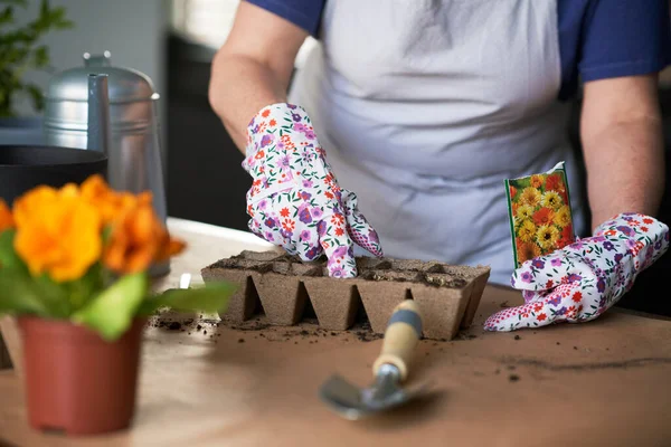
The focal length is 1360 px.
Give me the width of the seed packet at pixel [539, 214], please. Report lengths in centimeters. About 6.9 cm
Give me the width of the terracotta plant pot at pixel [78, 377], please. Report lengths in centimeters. About 11.1 cm
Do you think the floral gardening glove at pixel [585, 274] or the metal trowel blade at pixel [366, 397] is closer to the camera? The metal trowel blade
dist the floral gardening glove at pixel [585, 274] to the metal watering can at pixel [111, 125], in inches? About 21.7 in
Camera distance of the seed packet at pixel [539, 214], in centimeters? About 146.3 cm
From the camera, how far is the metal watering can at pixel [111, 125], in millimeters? About 1535 mm
